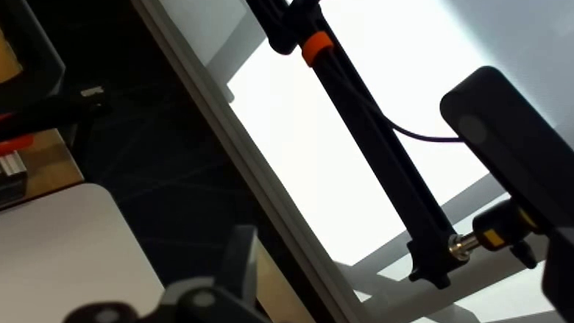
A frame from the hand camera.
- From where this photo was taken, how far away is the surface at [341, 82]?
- 42.4 cm
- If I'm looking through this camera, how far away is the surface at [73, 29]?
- 152.8 cm
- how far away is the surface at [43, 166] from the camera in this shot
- 46.0 cm
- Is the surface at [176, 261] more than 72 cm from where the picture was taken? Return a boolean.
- True
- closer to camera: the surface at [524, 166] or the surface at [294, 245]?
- The surface at [524, 166]
